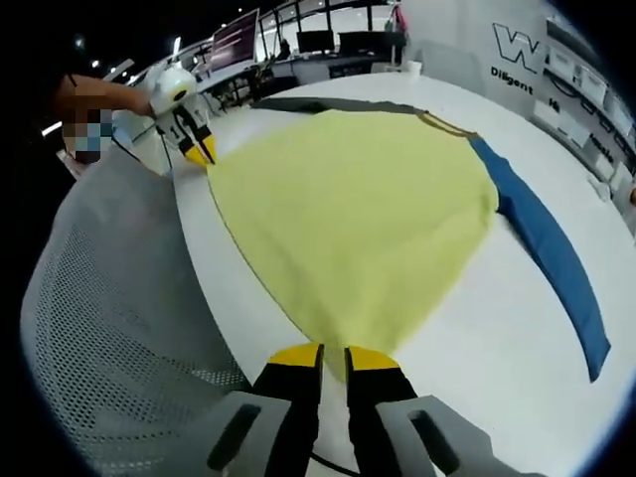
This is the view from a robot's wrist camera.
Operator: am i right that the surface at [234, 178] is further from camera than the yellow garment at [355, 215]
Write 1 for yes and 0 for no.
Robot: 1
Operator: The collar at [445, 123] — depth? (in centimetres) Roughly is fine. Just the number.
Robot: 32
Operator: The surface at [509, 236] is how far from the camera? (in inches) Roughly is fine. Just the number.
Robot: 7
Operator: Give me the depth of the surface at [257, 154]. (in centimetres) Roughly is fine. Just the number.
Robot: 29
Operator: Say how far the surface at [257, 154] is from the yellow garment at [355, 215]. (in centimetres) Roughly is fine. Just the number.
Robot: 20
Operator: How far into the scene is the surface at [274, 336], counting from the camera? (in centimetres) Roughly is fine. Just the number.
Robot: 14
